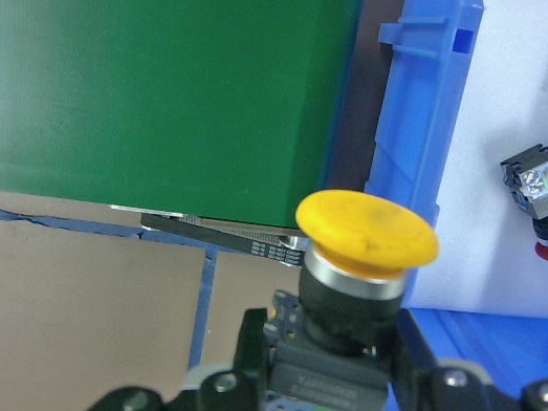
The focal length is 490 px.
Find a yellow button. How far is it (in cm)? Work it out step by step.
Location: (368, 235)
Opposite edges: (297, 208), (430, 261)
Span in the image = sqrt((430 - 297)**2 + (261 - 208)**2) = 143 px
Physical span ~ 4.4 cm
Depth = focal length * physical span / span in the image = 490 * 4.4 / 143 = 15.1 cm
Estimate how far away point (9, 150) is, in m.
0.288
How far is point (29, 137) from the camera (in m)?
0.287
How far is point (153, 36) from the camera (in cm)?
27.6
